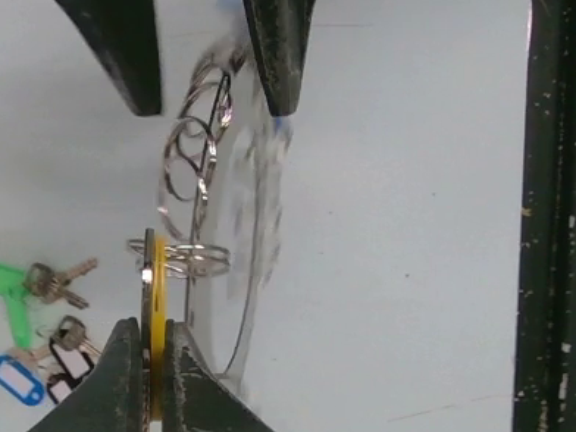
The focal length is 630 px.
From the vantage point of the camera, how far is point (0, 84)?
0.457 m

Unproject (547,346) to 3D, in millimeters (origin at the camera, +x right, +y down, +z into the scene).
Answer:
(157, 82, 425)

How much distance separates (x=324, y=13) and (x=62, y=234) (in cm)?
24.0

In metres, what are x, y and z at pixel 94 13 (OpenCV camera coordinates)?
(-0.049, -0.051, 0.157)

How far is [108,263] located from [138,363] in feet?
1.168

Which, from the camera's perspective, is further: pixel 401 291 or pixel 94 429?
pixel 401 291

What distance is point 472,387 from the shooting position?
0.427 meters

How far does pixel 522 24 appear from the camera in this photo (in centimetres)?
43.3

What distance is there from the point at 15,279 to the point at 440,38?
1.113 feet

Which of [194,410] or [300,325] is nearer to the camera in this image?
[194,410]

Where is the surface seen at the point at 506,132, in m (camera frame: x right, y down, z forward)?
(0.132, -0.051, 0.431)

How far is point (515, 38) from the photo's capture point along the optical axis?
0.433 meters

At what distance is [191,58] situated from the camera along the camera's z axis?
17.59 inches

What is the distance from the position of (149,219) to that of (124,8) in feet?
0.949

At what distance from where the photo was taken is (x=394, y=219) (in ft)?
1.424

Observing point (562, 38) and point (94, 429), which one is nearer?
point (94, 429)

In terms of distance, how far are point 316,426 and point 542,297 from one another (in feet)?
0.539

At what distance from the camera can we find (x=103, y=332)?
0.446 meters

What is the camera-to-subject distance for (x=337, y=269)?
1.429ft

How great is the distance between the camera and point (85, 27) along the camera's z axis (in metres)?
0.161

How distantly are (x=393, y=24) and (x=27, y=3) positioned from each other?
264 millimetres
